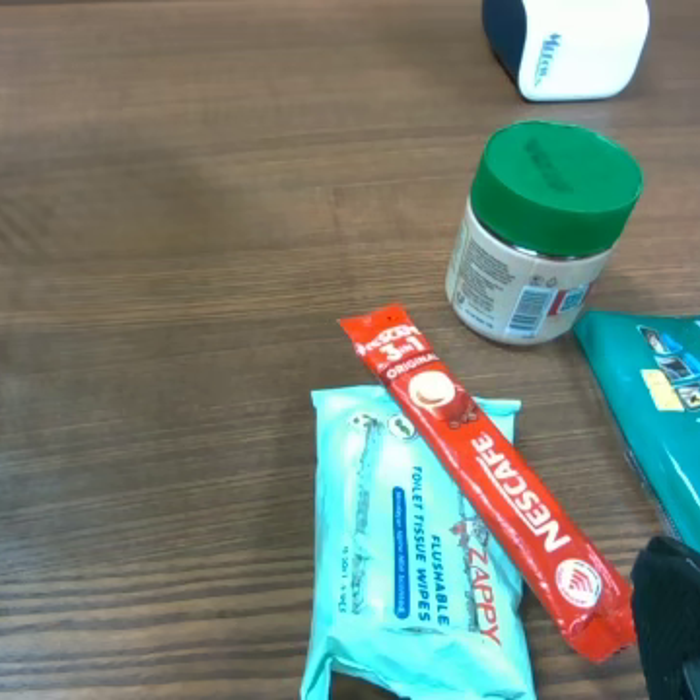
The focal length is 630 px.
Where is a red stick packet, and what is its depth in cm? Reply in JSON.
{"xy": [584, 592], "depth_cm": 19.8}
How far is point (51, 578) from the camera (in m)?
0.229
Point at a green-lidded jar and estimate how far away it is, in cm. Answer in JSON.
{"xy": [557, 181], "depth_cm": 25.3}
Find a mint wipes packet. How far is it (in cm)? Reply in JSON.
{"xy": [419, 632], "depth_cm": 18.8}
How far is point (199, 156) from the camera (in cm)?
39.7
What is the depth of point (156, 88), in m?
0.448
